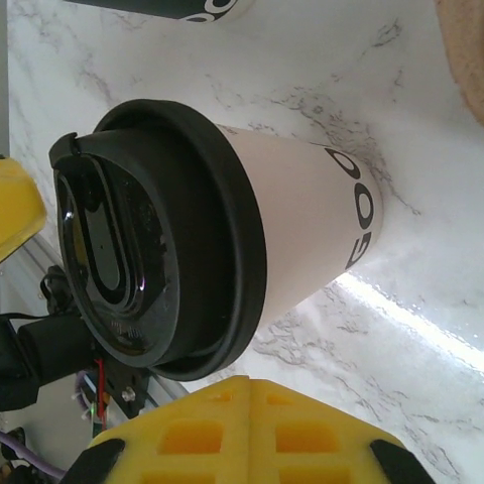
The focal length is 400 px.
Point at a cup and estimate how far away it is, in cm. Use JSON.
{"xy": [201, 227], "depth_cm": 9.6}
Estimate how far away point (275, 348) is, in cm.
24.8
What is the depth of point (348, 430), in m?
0.067
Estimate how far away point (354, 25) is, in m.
0.179
